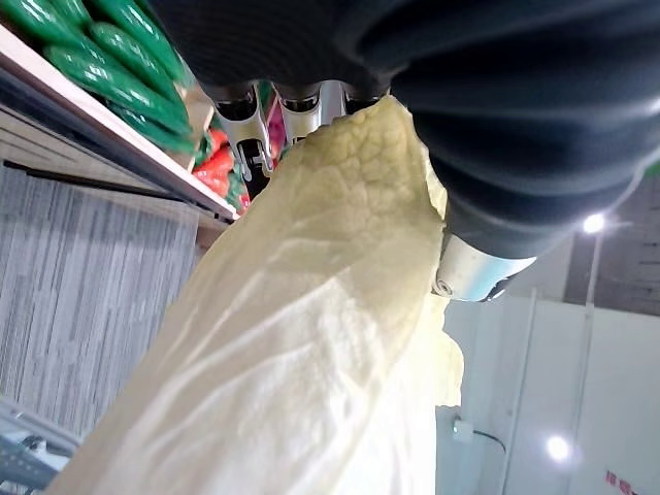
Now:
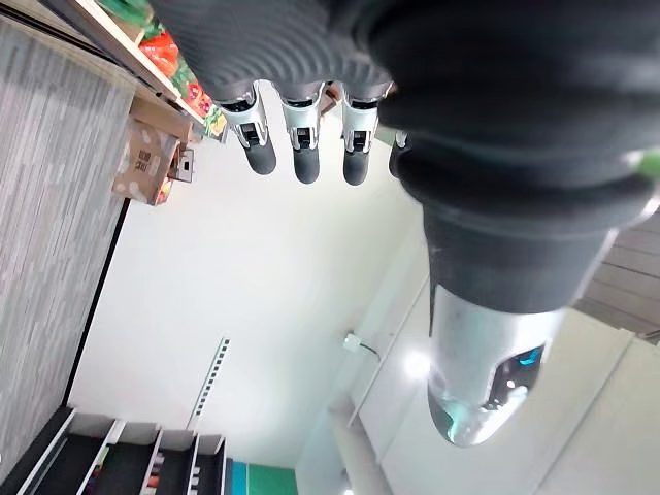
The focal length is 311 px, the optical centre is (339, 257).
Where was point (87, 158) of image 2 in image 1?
[164, 290]
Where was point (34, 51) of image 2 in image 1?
[112, 210]
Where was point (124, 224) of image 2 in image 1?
hidden
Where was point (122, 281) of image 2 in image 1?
hidden
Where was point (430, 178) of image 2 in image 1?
on the gripper
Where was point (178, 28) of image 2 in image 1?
on the gripper
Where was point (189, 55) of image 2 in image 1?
on the gripper
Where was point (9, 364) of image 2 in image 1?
out of view
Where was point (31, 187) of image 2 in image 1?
[118, 329]
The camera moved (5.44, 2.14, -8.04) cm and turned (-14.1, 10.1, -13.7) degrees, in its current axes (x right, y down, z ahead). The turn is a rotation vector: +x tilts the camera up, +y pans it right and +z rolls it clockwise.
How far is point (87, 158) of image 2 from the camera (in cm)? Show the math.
Match in image 1: (164, 290)
Lens distortion: small
Without the rotation = (164, 290) rotated by (14.1, -10.1, 13.7) degrees = (84, 156)
Disparity in x = 84 - 87 = -3 px, too small to triangulate
Depth by eye ≈ 154.9 cm
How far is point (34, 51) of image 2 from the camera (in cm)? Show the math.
Match in image 1: (112, 210)
Lens distortion: too large to triangulate
Depth by eye ≈ 99.4 cm
